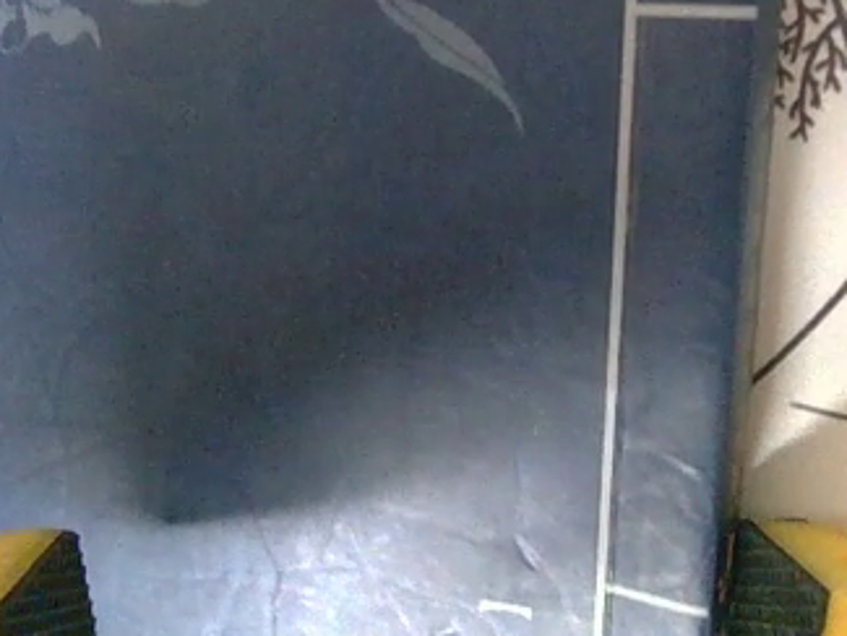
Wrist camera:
The side of the gripper that the blue cover at (x=285, y=82) is on is the left.
In the gripper frame, the vertical correction needed to align with the blue cover at (x=285, y=82) is 4.3 cm up.
Depth-wise, along the approach, the blue cover at (x=285, y=82) lies in front of the fingers by 1.2 cm.
